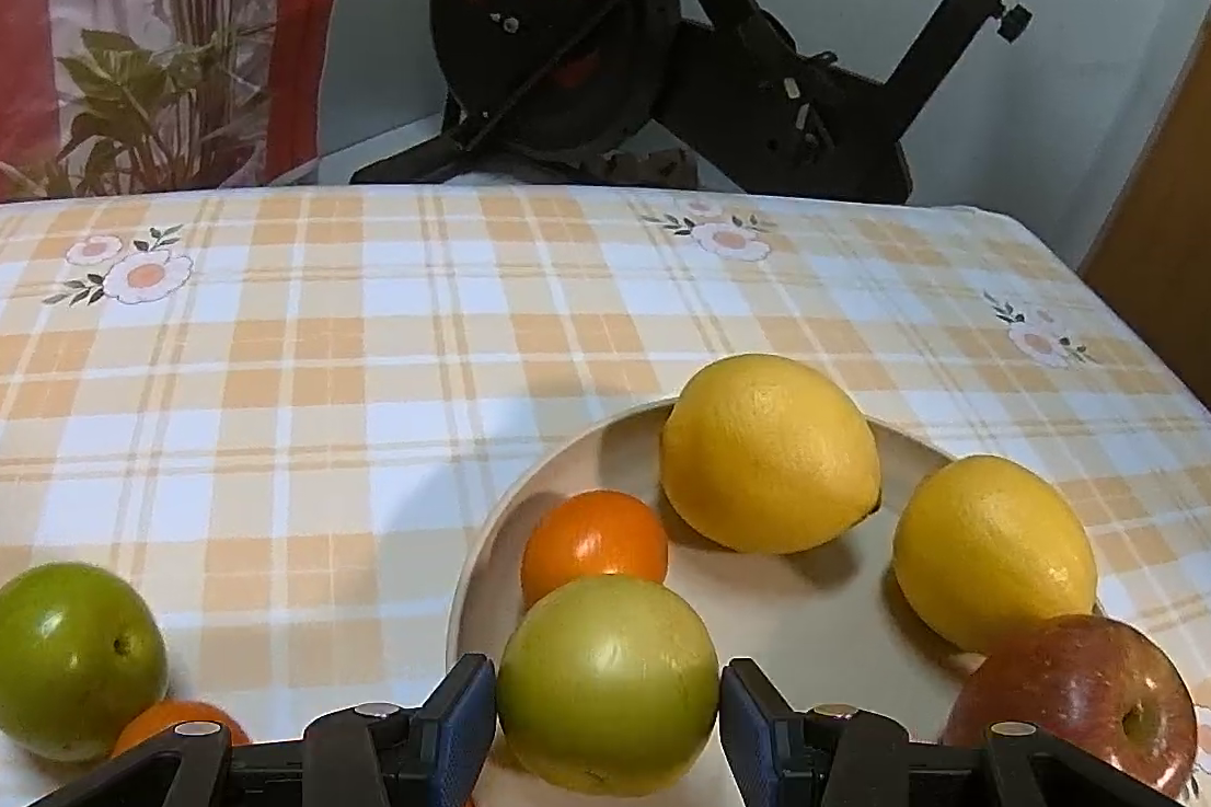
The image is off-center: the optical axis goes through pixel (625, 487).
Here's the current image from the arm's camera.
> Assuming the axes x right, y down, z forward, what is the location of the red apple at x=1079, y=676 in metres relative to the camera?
(0.106, 0.043, 0.156)
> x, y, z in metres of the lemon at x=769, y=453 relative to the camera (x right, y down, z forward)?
(0.043, -0.007, 0.205)
